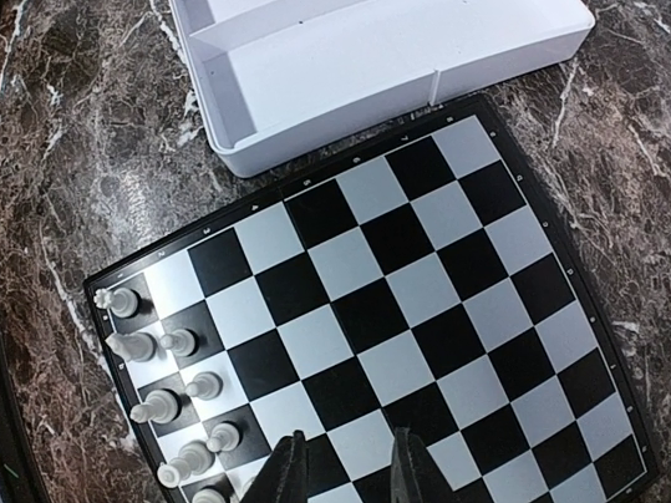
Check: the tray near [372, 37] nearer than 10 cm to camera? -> no
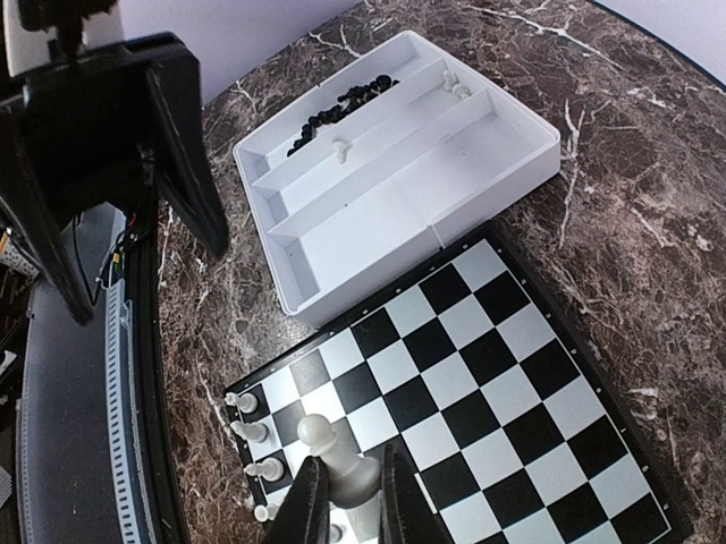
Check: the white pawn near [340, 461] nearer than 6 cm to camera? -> no
